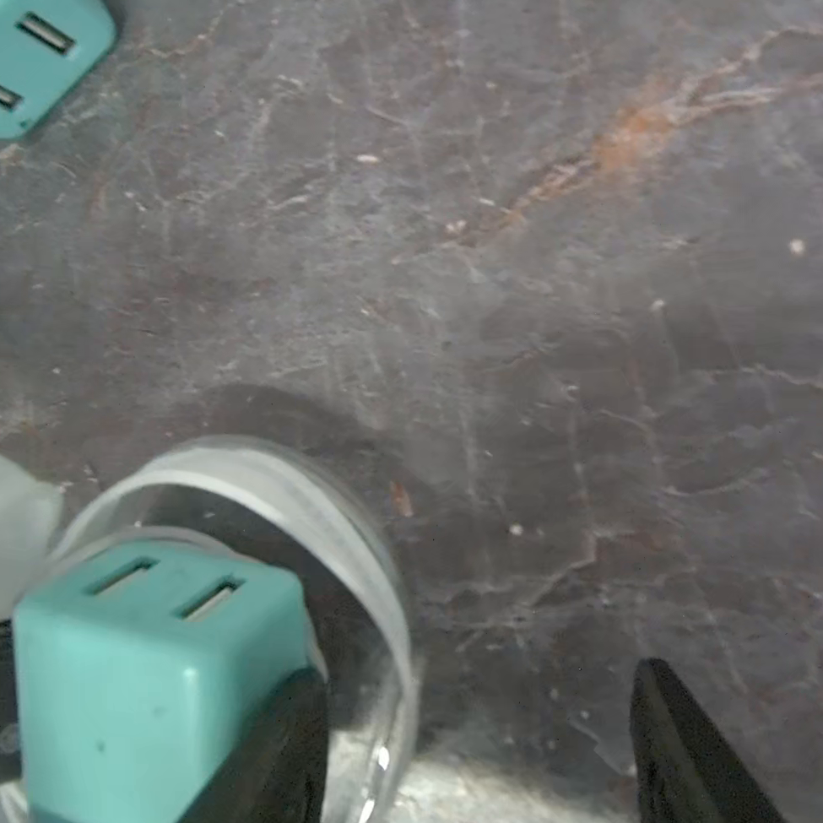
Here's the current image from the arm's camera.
Question: Current distance from fingertips to the teal adapter at x=161, y=640? No need to be exact.
Answer: Something like 2 in.

